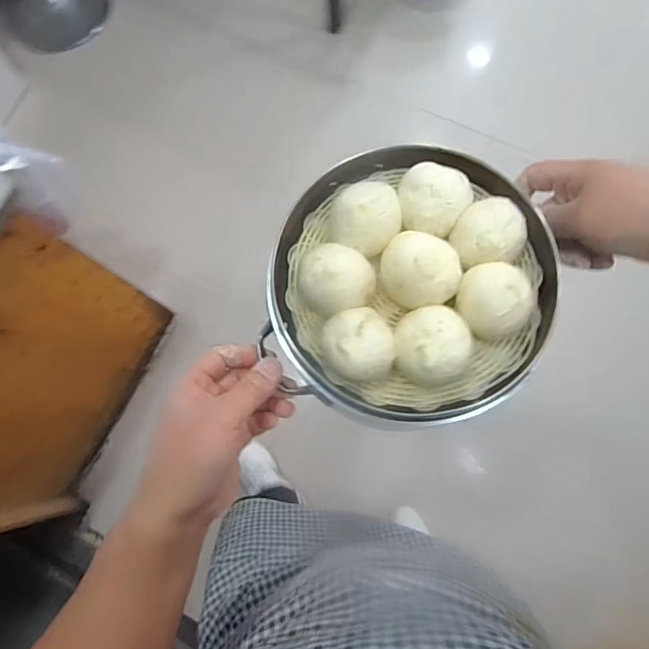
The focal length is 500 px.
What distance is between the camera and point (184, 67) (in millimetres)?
1662

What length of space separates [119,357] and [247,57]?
108.0cm

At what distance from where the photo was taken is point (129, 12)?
1685 mm

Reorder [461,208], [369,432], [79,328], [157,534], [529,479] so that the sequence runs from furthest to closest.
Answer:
[369,432]
[529,479]
[79,328]
[461,208]
[157,534]

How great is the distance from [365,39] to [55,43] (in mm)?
991

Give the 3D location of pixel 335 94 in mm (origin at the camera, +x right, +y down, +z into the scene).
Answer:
(35, -717, 1574)

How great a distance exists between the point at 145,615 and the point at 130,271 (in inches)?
46.72

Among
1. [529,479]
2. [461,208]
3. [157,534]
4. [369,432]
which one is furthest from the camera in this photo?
[369,432]

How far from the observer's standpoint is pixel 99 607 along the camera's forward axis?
29.8 cm

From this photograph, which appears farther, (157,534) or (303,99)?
(303,99)

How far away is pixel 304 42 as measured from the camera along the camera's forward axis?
1.633 meters

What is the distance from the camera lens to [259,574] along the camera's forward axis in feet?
2.025

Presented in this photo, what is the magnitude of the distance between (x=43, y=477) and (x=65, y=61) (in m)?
1.298

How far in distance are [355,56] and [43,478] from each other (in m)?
1.448

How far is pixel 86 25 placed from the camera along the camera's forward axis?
1.647 meters

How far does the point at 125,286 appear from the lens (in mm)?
1135

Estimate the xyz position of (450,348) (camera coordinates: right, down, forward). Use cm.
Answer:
(7.8, 1.5, 31.1)

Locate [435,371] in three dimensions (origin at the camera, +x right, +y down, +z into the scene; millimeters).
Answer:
(68, 29, 309)

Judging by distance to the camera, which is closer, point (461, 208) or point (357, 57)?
point (461, 208)

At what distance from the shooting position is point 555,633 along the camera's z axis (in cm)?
120.9

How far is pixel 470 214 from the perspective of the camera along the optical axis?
33.5cm

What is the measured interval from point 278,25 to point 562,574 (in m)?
1.805

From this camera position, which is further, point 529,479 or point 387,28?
point 387,28
